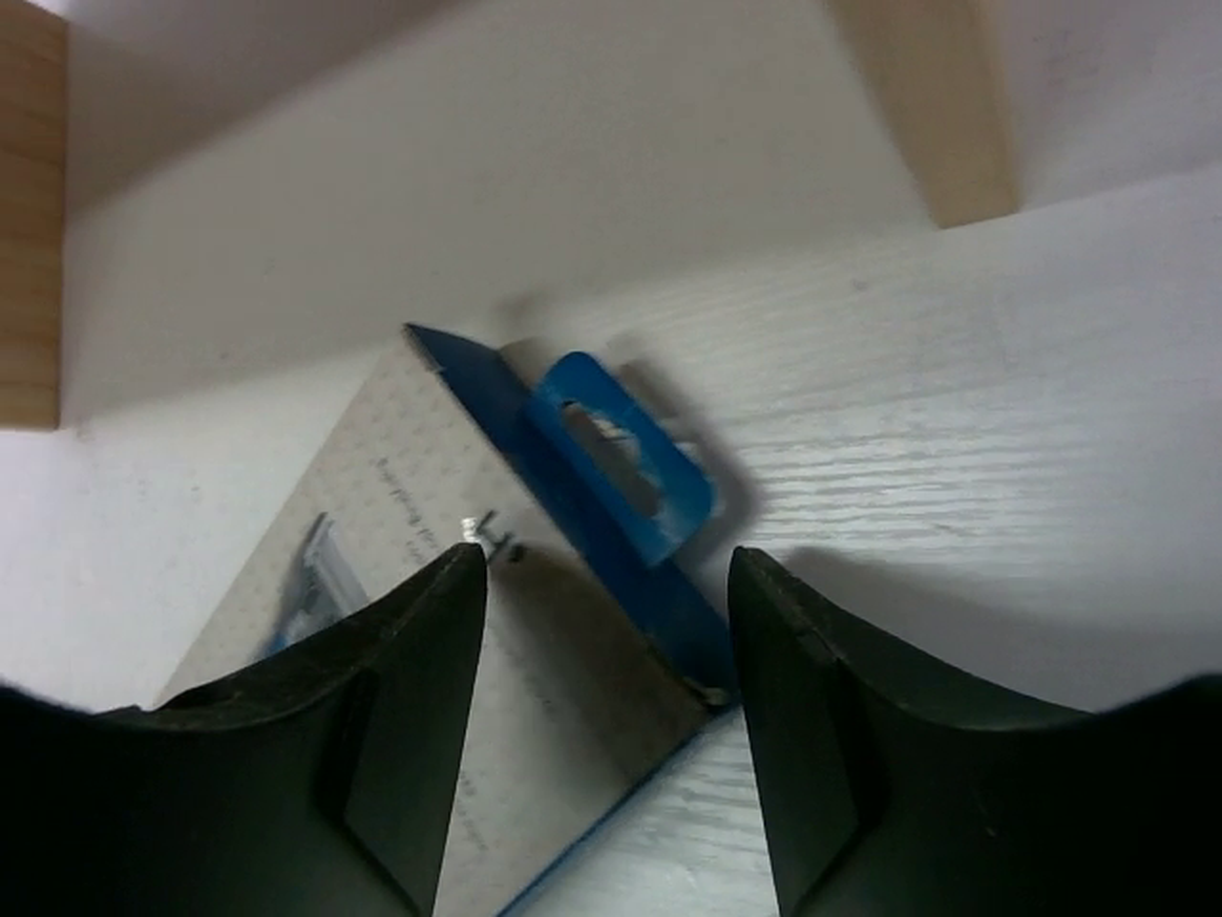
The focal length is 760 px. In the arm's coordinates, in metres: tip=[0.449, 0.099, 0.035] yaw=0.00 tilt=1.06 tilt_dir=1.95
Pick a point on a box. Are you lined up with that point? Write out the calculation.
Box: at (554, 660)
Going straight down, the gripper lands at: (592, 550)
Gap right in the picture ≈ -0.006 m
Gap up in the picture ≈ -0.022 m
Picture right, in the arm's axes = (cos(yaw), sin(yaw)) = (cos(0.00), sin(0.00)) = (1.000, 0.000)
Picture up, in the arm's axes = (-sin(yaw), cos(yaw)) = (0.000, 1.000)
Move = gap right * picture right + gap up * picture up = -0.006 * (1.000, 0.000) + (-0.022) * (0.000, 1.000) = (-0.006, -0.022) m
Target = tip + move = (0.449, 0.099) + (-0.006, -0.022) = (0.443, 0.077) m
Length of the move = sqrt((-0.006)^2 + (-0.022)^2) = 0.023 m
Lined up (within 0.02 m)? 0.023 >= 0.02, so no
